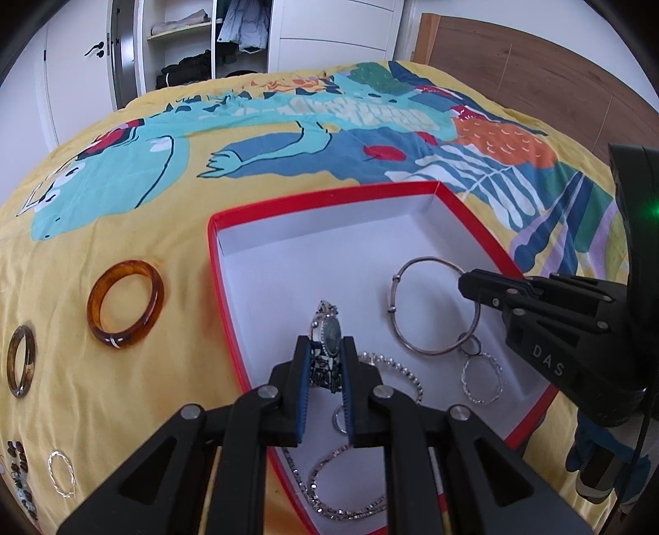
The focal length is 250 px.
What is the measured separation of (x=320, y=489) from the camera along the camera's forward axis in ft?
0.321

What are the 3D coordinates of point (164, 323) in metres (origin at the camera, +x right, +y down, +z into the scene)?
(-0.109, 0.031, 0.144)

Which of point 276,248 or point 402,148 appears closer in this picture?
point 276,248

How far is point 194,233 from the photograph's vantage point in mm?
192

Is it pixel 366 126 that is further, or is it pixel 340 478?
pixel 366 126

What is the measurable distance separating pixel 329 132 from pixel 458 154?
22.7 centimetres

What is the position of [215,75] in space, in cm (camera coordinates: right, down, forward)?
(-57.9, -105.6, 90.6)

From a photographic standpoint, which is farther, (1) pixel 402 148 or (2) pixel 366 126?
(2) pixel 366 126

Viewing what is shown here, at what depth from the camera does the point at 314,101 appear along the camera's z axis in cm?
46.0

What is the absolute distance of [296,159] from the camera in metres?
0.277

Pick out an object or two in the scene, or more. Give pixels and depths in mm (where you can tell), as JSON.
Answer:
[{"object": "thin twisted silver ring", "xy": [62, 472]}, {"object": "larger", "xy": [126, 305], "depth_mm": 148}, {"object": "watch", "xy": [330, 336], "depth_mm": 119}]

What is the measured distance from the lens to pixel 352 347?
108 millimetres

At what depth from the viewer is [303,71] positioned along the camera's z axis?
29.48 inches

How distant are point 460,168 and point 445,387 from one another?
0.332 m

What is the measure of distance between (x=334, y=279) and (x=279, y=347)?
0.062m

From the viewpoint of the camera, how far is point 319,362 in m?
0.111

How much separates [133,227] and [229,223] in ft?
0.423

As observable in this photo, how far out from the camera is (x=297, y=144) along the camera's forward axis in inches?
11.96
